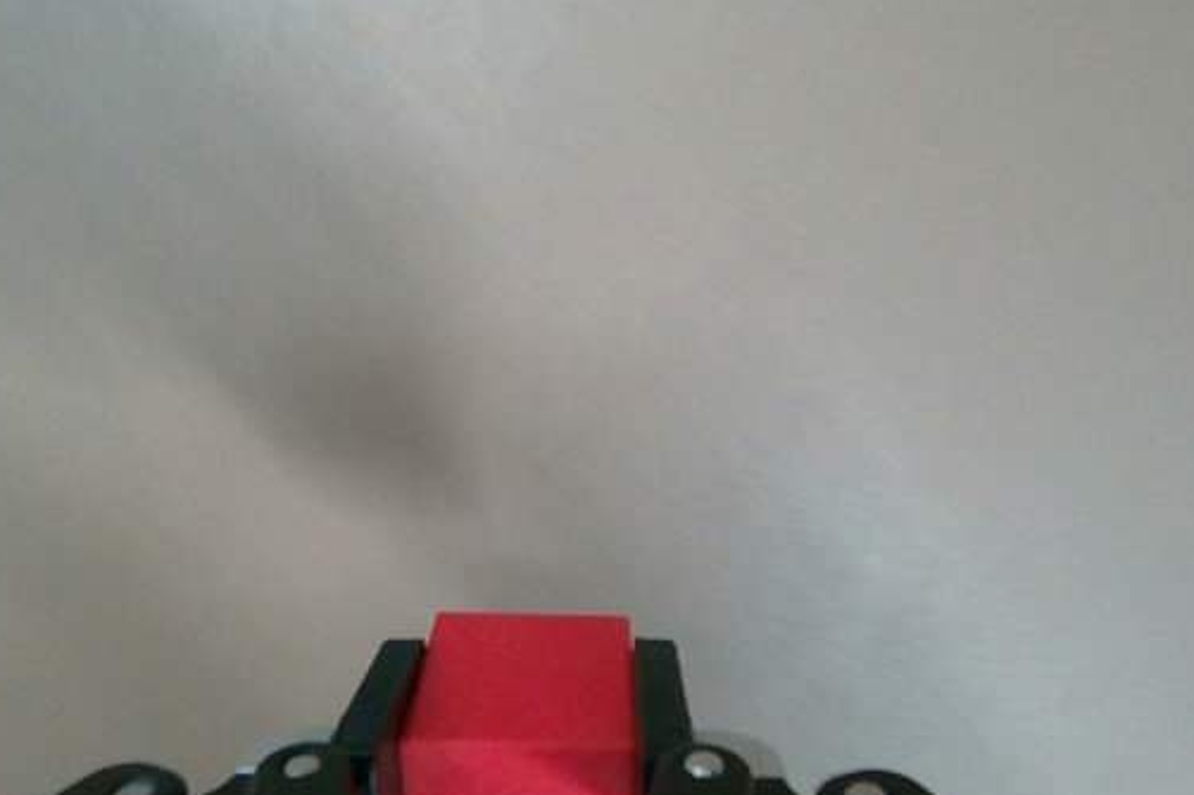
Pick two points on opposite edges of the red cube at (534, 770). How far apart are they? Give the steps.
Actual size ≈ 3.3 cm
Edge pixels: (403, 770), (636, 770)
Size in the image = 636 - 403 = 233 px
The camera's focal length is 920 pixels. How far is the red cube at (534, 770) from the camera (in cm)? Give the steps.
Distance = focal length * actual size / size in the image = 920 * 3.3 / 233 = 13.0 cm
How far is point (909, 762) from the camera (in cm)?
25.6
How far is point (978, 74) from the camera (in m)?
0.217
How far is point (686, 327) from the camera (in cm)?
22.6
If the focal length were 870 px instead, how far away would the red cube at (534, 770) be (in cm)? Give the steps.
Distance = focal length * actual size / size in the image = 870 * 3.3 / 233 = 12.3 cm
